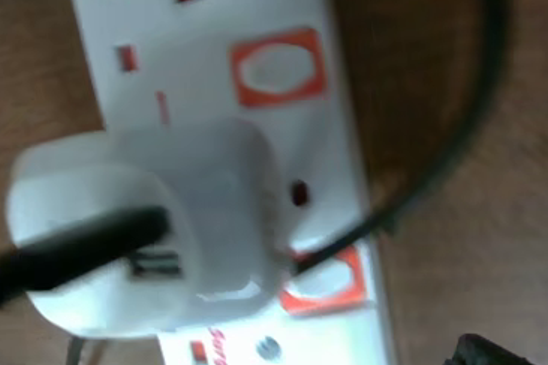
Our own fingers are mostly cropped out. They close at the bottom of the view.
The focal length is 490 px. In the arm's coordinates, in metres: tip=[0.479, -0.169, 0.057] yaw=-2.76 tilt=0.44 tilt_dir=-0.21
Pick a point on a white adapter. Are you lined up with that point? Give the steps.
White adapter: at (219, 231)
Spot straight below the gripper: (236, 333)
Gap right in the picture: about -0.001 m
Gap up in the picture: about 0.023 m
Picture right, in the arm's axes = (cos(yaw), sin(yaw)) = (cos(-2.76), sin(-2.76)) = (-0.928, -0.372)
Picture up, in the arm's axes = (-sin(yaw), cos(yaw)) = (0.372, -0.928)
Move = gap right * picture right + gap up * picture up = -0.001 * (-0.928, -0.372) + 0.023 * (0.372, -0.928) = (0.009, -0.021) m
Goal = tip + move = (0.479, -0.169) + (0.009, -0.021) = (0.488, -0.190) m
Length of the move = sqrt(0.009^2 + (-0.021)^2) = 0.023 m
Lined up (within 0.02 m)? 0.023 >= 0.02, so no
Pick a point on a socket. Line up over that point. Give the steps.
Socket: at (256, 74)
Spot straight below the gripper: (236, 333)
Gap right in the picture: about -0.004 m
Gap up in the picture: about 0.053 m
Picture right, in the arm's axes = (cos(yaw), sin(yaw)) = (cos(-2.76), sin(-2.76)) = (-0.928, -0.372)
Picture up, in the arm's axes = (-sin(yaw), cos(yaw)) = (0.372, -0.928)
Move = gap right * picture right + gap up * picture up = -0.004 * (-0.928, -0.372) + 0.053 * (0.372, -0.928) = (0.023, -0.048) m
Goal = tip + move = (0.479, -0.169) + (0.023, -0.048) = (0.502, -0.217) m
Length of the move = sqrt(0.023^2 + (-0.048)^2) = 0.053 m
Lined up before the move (within 0.02 m)? 0.053 >= 0.02, so no
